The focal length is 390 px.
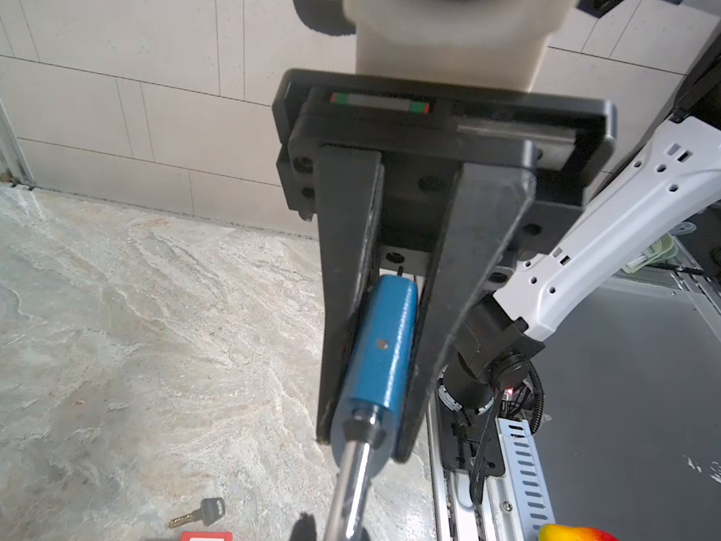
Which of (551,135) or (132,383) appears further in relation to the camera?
(132,383)

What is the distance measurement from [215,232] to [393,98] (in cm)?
57.2

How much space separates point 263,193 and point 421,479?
51.1 cm

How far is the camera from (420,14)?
0.08m

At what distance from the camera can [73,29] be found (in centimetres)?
54.9

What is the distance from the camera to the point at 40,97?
600 millimetres

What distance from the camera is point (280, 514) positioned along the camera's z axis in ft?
1.19

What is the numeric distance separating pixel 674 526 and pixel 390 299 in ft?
1.79

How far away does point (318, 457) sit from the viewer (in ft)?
1.35

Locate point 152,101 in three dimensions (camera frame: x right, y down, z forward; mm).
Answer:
(-329, -245, 607)

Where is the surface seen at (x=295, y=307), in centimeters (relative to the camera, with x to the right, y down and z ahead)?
(-9.8, 5.4, 56.2)

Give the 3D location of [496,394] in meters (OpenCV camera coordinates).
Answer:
(0.160, 0.141, 0.469)

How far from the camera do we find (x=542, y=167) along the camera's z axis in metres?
0.13

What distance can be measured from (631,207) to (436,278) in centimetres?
32.6

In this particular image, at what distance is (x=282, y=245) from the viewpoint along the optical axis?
2.139 feet

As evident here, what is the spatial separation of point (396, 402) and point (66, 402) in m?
0.46

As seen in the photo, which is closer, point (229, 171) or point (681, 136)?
point (681, 136)

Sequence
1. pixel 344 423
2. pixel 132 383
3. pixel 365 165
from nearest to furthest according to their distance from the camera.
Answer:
pixel 344 423 < pixel 365 165 < pixel 132 383

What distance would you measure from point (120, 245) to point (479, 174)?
613 mm

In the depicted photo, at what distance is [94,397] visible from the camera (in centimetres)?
40.3

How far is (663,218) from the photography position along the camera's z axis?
13.99 inches

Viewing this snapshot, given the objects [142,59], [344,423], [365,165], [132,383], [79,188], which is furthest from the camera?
[79,188]

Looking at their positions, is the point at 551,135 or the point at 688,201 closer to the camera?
the point at 551,135
